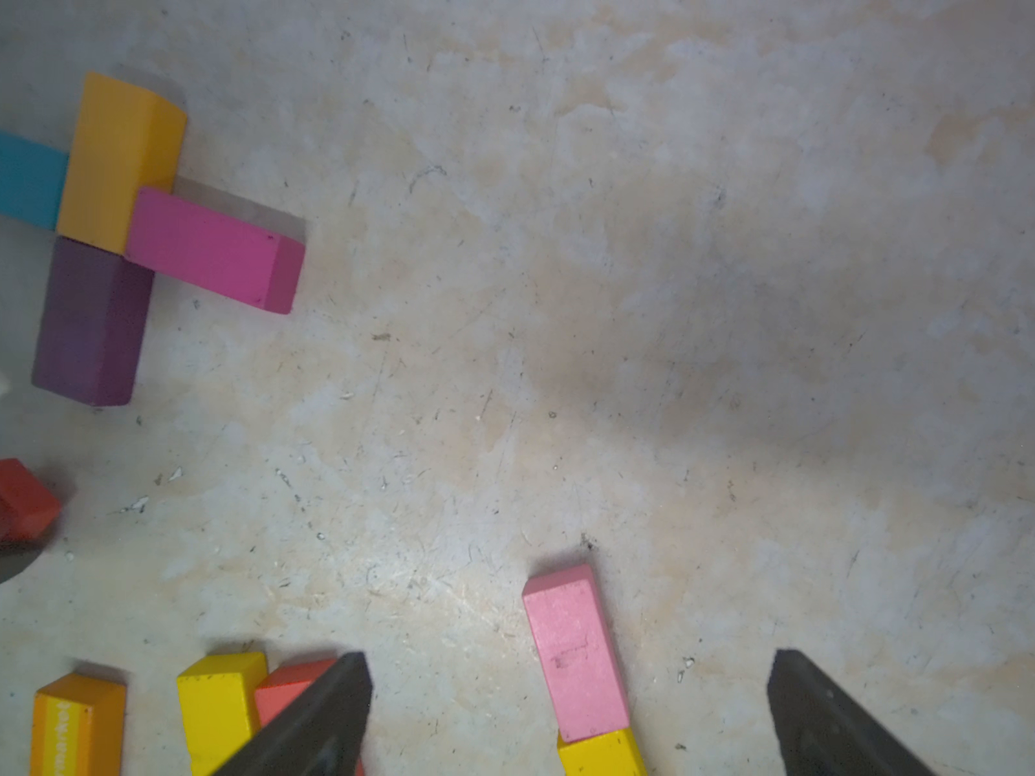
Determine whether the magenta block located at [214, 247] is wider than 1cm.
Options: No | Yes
Yes
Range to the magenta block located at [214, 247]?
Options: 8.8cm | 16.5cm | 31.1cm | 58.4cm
16.5cm
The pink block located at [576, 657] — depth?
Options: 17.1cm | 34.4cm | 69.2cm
17.1cm
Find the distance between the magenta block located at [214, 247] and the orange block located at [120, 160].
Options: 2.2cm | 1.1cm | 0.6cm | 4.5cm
4.5cm
